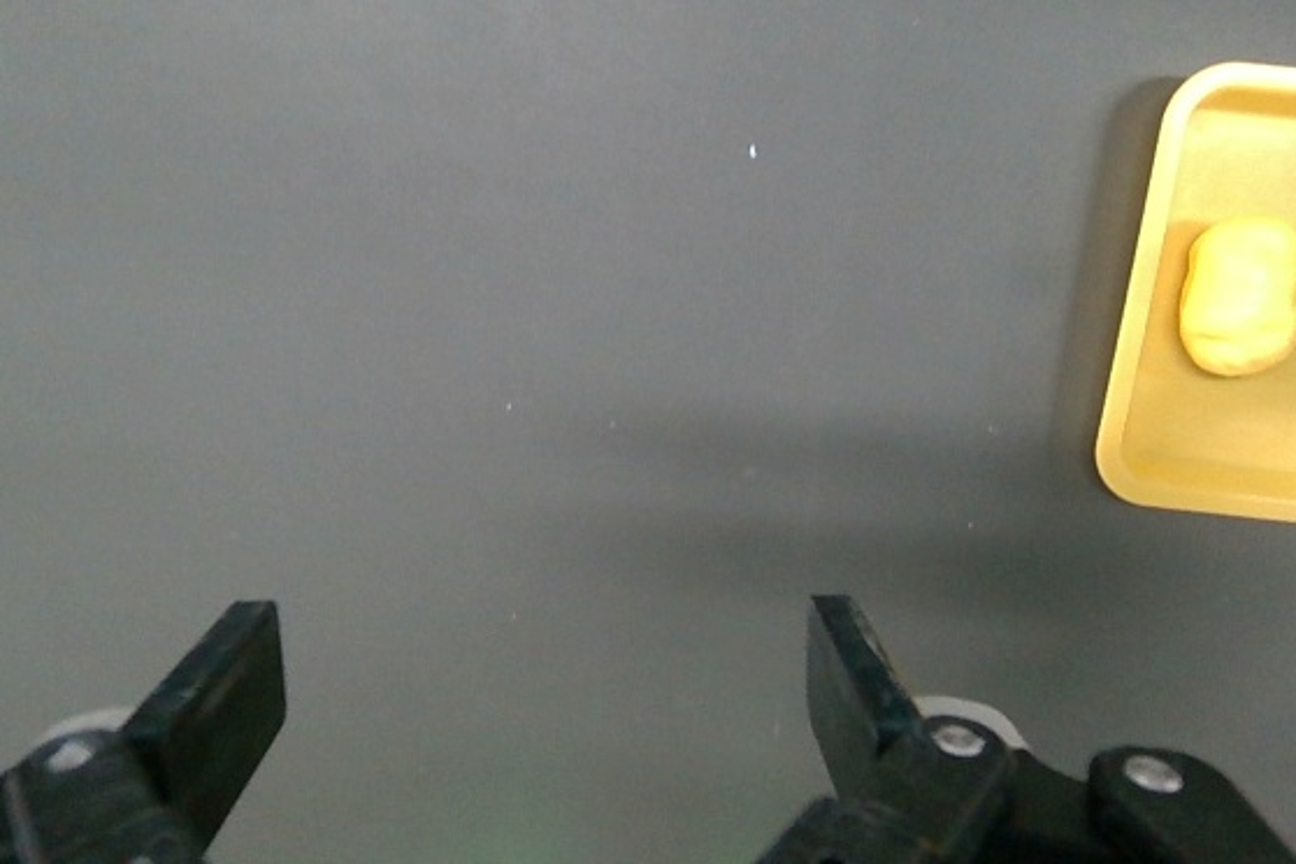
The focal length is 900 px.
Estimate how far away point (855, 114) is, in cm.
54.1
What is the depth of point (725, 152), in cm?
54.8
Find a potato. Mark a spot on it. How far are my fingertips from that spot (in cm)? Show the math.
Where the fingertips would meet: pixel (547, 656), depth ≈ 16.4 cm
Potato: pixel (1250, 293), depth ≈ 50.2 cm
Forward = object depth − fingertip depth = 50.2 − 16.4 = 33.8 cm
Right of the fingertips ≈ 37.4 cm
Down from the fingertips ≈ -7.5 cm
Total distance = √(forward² + right² + down²) = √(33.8² + 37.4² + (-7.5)²) = 51.0 cm
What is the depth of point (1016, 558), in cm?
58.2
